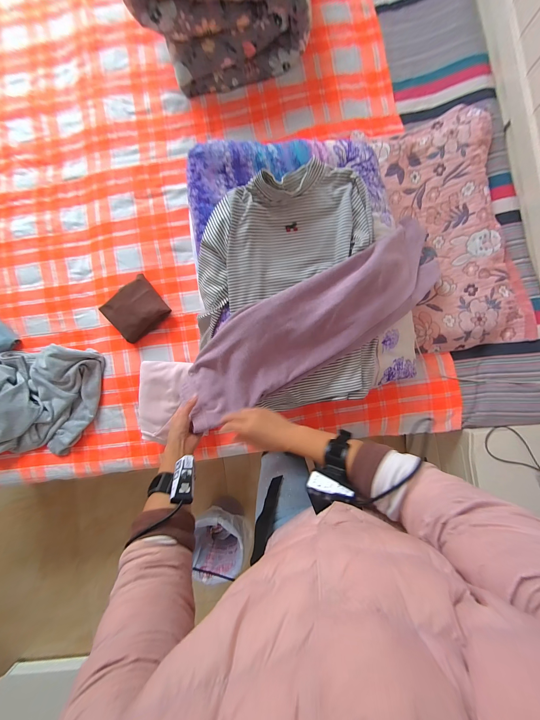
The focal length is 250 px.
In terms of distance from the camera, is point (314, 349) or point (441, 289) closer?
point (314, 349)

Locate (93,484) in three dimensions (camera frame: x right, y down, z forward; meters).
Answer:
(-0.927, 0.655, 1.307)

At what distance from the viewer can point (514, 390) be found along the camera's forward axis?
0.728m

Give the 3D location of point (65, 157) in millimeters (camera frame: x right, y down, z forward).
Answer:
(-685, -678, 831)

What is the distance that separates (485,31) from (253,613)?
1.394m

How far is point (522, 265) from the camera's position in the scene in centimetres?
71.1

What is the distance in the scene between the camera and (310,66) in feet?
2.519

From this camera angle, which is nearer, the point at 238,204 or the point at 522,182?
the point at 238,204

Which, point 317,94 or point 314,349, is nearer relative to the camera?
point 314,349

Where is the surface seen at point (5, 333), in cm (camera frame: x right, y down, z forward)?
(-89.6, -8.9, 84.1)

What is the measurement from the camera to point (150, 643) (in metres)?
0.232

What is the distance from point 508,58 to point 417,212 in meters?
0.432

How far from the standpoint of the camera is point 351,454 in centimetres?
37.9

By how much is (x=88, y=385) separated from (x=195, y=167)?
712 millimetres

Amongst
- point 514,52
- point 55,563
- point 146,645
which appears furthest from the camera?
point 55,563

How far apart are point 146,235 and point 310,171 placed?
551 mm

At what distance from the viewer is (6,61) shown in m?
0.846

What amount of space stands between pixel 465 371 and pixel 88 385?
1.198m

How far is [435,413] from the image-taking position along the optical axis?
77.4cm

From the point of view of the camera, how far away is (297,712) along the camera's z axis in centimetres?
13.0

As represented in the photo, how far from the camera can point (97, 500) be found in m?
1.339

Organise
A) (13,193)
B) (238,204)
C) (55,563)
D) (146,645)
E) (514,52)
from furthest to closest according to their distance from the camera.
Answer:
(55,563)
(13,193)
(514,52)
(238,204)
(146,645)

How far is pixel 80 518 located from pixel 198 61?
201.9 centimetres
